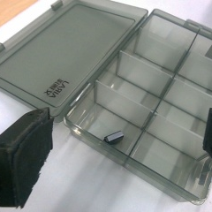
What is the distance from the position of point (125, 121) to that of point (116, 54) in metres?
0.074

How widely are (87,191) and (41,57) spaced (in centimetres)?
17.1

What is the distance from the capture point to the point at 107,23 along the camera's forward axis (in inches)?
11.32

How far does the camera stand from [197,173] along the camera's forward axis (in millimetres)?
188

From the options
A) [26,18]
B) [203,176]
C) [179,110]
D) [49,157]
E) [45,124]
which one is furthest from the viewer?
[26,18]

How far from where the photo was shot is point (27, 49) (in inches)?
10.00

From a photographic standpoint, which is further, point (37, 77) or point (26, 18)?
point (26, 18)

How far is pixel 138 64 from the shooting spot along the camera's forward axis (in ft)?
0.685

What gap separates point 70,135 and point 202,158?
0.133 m

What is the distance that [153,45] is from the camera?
238mm

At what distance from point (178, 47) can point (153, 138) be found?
0.364 feet

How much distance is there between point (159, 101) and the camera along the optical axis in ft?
0.702

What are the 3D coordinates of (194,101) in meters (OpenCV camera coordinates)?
(0.095, -0.004, 0.203)

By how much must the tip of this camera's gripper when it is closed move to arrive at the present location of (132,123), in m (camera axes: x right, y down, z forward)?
(0.017, 0.011, 0.097)

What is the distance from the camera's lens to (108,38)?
0.891ft

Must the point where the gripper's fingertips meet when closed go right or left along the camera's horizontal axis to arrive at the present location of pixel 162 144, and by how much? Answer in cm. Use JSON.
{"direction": "right", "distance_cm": 4.7}

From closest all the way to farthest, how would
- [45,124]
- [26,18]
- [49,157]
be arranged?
[45,124] → [49,157] → [26,18]

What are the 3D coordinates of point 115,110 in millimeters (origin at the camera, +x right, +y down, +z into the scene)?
(10, 5, 210)

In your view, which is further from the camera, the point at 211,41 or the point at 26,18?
the point at 26,18

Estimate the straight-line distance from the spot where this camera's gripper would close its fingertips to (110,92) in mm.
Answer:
79

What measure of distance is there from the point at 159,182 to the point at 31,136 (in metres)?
0.114

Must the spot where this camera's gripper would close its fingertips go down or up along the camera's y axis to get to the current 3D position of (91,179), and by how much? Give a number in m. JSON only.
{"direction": "down", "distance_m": 0.063}

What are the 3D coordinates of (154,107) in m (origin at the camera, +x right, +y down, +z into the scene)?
(0.057, 0.002, 0.224)

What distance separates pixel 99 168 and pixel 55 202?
1.95 inches

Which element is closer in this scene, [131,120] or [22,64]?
[131,120]

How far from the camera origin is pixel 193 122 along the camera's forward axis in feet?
0.712

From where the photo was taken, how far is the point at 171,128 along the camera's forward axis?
177 millimetres
